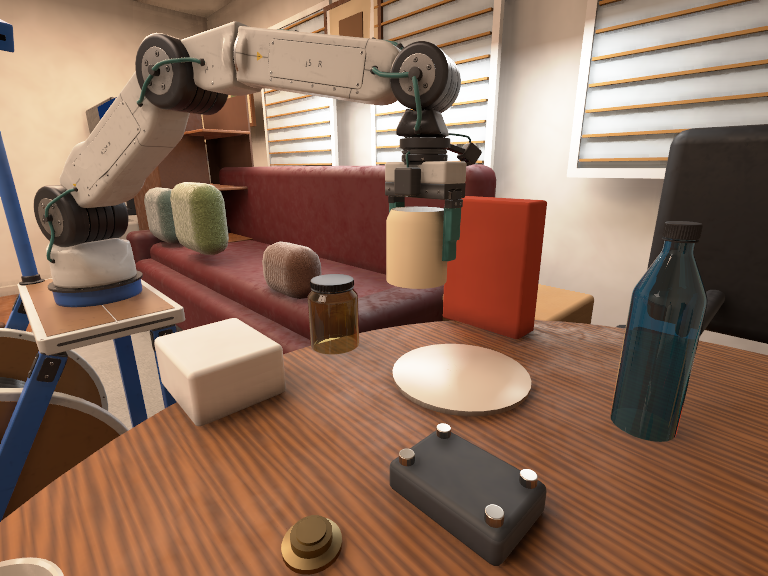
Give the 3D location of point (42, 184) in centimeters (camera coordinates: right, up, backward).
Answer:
(-321.0, 97.3, -378.6)

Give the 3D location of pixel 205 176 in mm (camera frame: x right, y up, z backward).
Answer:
(-1300, 812, -2933)

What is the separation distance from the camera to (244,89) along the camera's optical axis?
2.108 feet

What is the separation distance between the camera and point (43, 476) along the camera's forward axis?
2.564ft

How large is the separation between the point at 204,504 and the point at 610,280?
2100 mm

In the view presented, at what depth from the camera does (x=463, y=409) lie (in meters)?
0.530

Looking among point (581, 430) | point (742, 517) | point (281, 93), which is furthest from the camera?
point (281, 93)

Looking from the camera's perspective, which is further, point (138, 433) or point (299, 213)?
point (299, 213)

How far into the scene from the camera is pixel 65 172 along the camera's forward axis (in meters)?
0.810

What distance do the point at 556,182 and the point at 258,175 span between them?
1.813m

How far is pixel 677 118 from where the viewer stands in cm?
155.9

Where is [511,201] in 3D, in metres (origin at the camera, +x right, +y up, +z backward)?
(0.227, 0.154, -0.718)

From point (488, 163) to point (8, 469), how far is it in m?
2.135

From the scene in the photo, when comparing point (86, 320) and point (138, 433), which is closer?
point (138, 433)

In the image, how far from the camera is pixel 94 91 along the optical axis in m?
3.913

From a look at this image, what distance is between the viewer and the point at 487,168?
1.556 m

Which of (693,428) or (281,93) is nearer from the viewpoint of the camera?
(693,428)

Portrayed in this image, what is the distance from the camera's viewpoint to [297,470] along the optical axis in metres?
0.439

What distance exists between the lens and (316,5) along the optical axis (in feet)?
9.395

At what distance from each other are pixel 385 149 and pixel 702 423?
97.37 inches

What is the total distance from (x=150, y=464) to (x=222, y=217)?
6.047 ft

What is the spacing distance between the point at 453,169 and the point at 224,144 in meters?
2.945

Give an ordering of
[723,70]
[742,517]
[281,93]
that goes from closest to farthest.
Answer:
[742,517], [723,70], [281,93]
